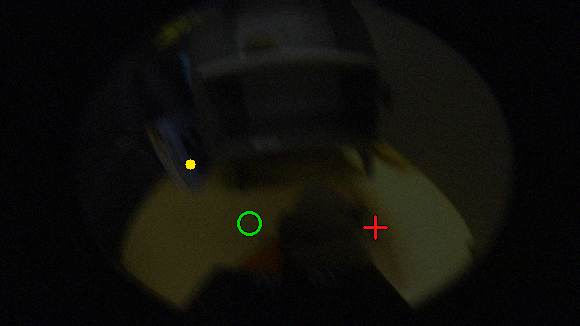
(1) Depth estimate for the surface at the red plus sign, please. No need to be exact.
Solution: 236 mm
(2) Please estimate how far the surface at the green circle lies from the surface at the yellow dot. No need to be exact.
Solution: 267 mm
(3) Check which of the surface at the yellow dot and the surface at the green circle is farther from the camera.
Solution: the surface at the yellow dot
